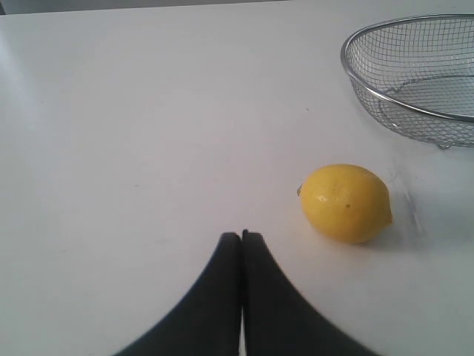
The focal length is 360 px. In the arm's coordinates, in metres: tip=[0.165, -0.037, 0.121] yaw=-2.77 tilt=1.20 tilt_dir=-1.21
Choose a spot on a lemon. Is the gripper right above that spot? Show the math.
Lemon: pixel (346, 202)
Spot straight below the gripper: below the picture
Offset right in the picture ≈ 0.072 m
Offset up in the picture ≈ 0.090 m
Picture right, in the arm's axes = (cos(yaw), sin(yaw)) = (cos(-2.77), sin(-2.77)) = (-0.932, -0.363)
Picture up, in the arm's axes = (-sin(yaw), cos(yaw)) = (0.363, -0.932)
Move = offset right · picture right + offset up · picture up = 0.072 · (-0.932, -0.363) + 0.090 · (0.363, -0.932) = (-0.034, -0.110) m
New position = tip + move = (0.165, -0.037) + (-0.034, -0.110) = (0.131, -0.147) m
Distance to move = √((-0.034)² + (-0.110)²) = 0.115 m
Lined up (within 0.02 m)? 0.115 ≥ 0.02, so no
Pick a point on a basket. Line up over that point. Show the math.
Basket: pixel (415, 67)
Spot straight below the gripper: below the picture
Offset right in the picture ≈ 0.216 m
Offset up in the picture ≈ 0.336 m
Picture right, in the arm's axes = (cos(yaw), sin(yaw)) = (cos(-2.77), sin(-2.77)) = (-0.932, -0.363)
Picture up, in the arm's axes = (-sin(yaw), cos(yaw)) = (0.363, -0.932)
Move = offset right · picture right + offset up · picture up = 0.216 · (-0.932, -0.363) + 0.336 · (0.363, -0.932) = (-0.079, -0.392) m
New position = tip + move = (0.165, -0.037) + (-0.079, -0.392) = (0.086, -0.429) m
Distance to move = √((-0.079)² + (-0.392)²) = 0.400 m
Already lined up (within 0.02 m)? 0.400 ≥ 0.02, so no
